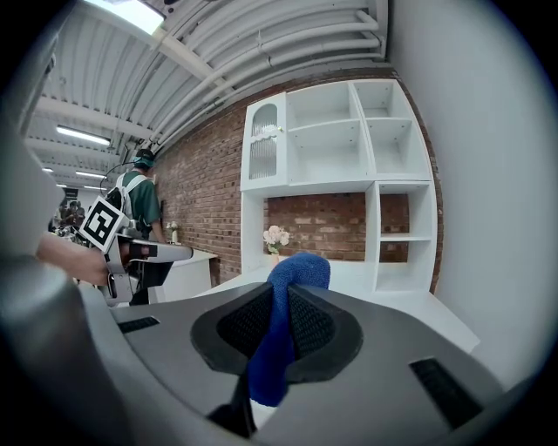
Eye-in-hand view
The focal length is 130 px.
> Depth reading at the spot at pixel (363, 261)?
a) 3.9 inches
b) 30.1 inches
c) 15.2 inches
d) 7.7 inches
b
> Which is further into the scene, the spot at pixel (187, 117) or the spot at pixel (305, 133)?
a) the spot at pixel (305, 133)
b) the spot at pixel (187, 117)
b
> In this image, which is closer: the spot at pixel (185, 191) or the spot at pixel (205, 250)?
a) the spot at pixel (205, 250)
b) the spot at pixel (185, 191)
a
> Measure how far the spot at pixel (299, 256) and the spot at pixel (305, 133) are from each other.
a) 14.0 inches
b) 30.4 inches
b
> Measure the spot at pixel (205, 250) to the spot at pixel (385, 214), straight line.
a) 17.9 inches
b) 66.8 inches
c) 129.0 inches
d) 34.6 inches
b
